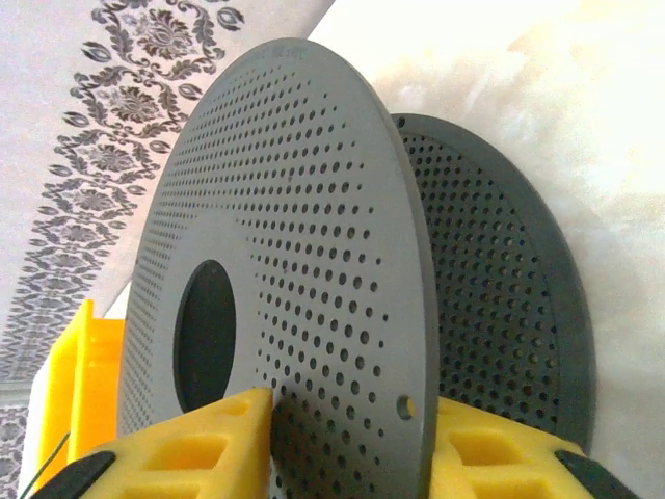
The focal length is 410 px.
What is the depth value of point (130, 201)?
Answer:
About 14.2 in from the camera.
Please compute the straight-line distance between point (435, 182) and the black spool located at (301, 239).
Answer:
Just about 2.8 in.
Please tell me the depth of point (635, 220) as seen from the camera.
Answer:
About 4.0 in from the camera.
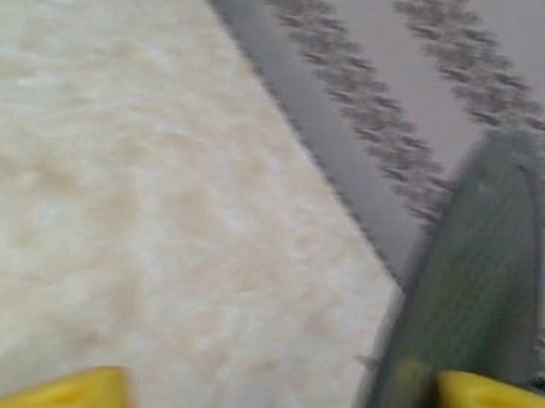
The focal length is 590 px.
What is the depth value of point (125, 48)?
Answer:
About 23.0 in from the camera.
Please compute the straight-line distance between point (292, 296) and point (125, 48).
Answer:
Just about 11.9 in.
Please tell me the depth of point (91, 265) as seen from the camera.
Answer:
About 17.5 in from the camera.
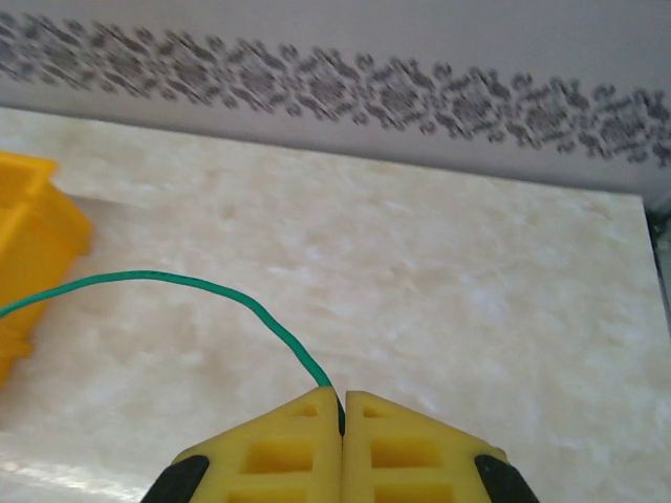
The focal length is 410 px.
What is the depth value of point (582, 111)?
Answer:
About 12.6 in from the camera.
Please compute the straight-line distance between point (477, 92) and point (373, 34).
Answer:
Just about 3.7 in.
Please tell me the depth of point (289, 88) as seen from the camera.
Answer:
About 13.8 in from the camera.
